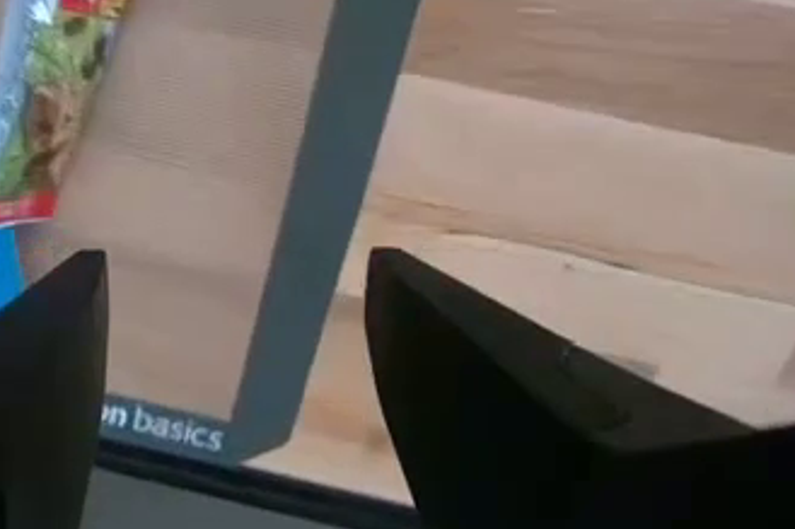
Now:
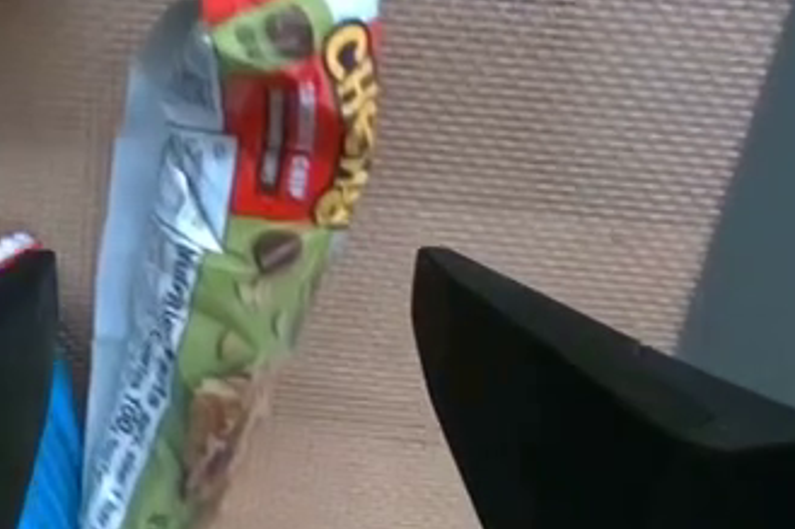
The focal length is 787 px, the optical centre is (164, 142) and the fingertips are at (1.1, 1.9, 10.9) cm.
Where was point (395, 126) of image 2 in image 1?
out of view
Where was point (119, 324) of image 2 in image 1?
[6, 67]
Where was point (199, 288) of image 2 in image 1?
[39, 40]
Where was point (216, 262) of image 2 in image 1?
[48, 29]
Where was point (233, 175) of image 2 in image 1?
out of view
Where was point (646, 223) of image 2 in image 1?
[281, 45]
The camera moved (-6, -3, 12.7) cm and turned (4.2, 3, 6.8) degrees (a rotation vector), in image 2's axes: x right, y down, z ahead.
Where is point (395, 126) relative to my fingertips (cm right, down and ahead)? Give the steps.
Same point in image 1: out of view, so can't triangulate
Estimated depth ≈ 13.2 cm
Right of the camera = (x − centre x) × depth / focal length = (395 − 164) × 13.2 / 787 = 3.9 cm
Down from the camera = (y − centre y) × depth / focal length = (126 − 142) × 13.2 / 787 = -0.3 cm
From the fingertips = (right, down, depth) − fingertips = (3.9, -0.3, 13.2) − (1.1, 1.9, 10.9) = (2.8, -2.2, 2.3) cm
Would the fingertips close on that exact spot? no
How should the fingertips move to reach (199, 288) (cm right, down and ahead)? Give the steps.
Same point in image 1: (39, 40)
Lens distortion: small
Corrected for the turn = (39, 40) rotated by (-4.2, -3, -6.8) degrees = (-11, 115)
Disparity in x = -11 − 199 = -210 px
Pixels from centre = -11 − 164 = -175 px
Depth = (focal length × move right − pixels from centre × move ahead) / disparity = (787 × (-6) − (-175) × 12.7) / (-210) = (-4722 − (-2222.5)) / (-210) = -2499.5 / (-210) = 11.9 cm
Right of the camera = (x − centre x) × depth / focal length = (199 − 164) × 11.9 / 787 = 0.5 cm
Down from the camera = (y − centre y) × depth / focal length = (288 − 142) × 11.9 / 787 = 2.2 cm
From the fingertips = (right, down, depth) − fingertips = (0.5, 2.2, 11.9) − (1.1, 1.9, 10.9) = (-0.6, 0.3, 1.0) cm
Would the fingertips close on that exact spot? maybe
